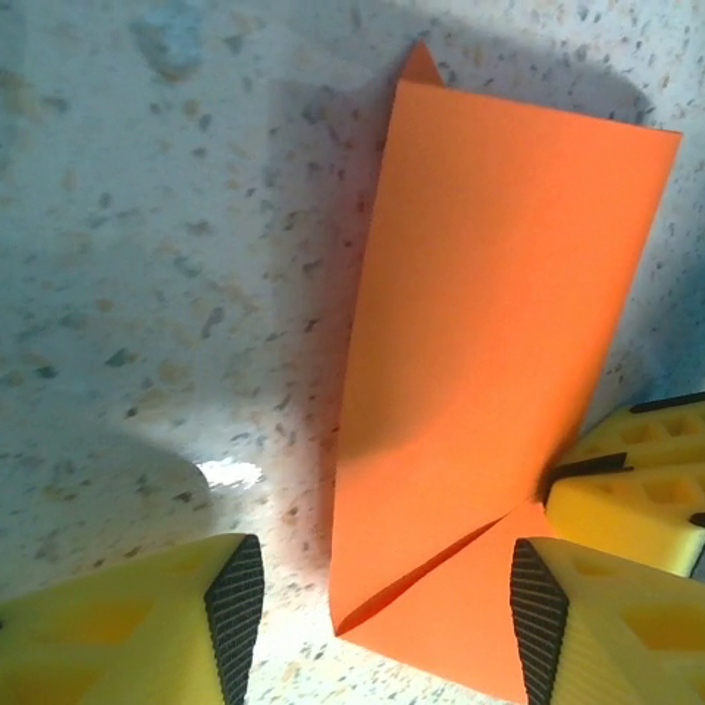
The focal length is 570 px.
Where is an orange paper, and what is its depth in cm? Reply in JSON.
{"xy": [514, 213], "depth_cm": 11.0}
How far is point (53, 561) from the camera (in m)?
0.082
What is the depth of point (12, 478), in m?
0.074
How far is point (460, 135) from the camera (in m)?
0.097
